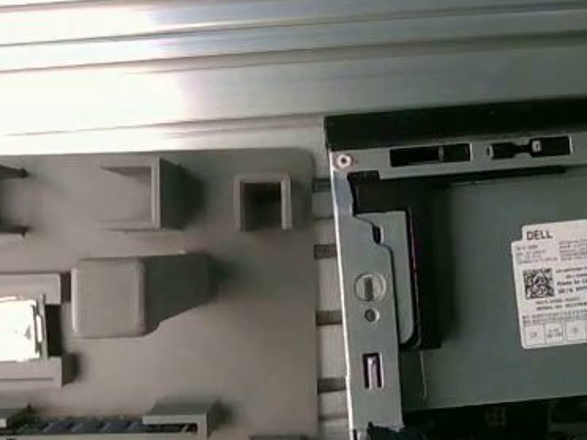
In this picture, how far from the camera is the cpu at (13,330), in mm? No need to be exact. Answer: 370 millimeters
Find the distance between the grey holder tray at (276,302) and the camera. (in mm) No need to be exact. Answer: 372 millimeters
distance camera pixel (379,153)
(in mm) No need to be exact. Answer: 206 millimeters
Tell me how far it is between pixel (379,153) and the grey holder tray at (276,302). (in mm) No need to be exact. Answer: 184 millimeters
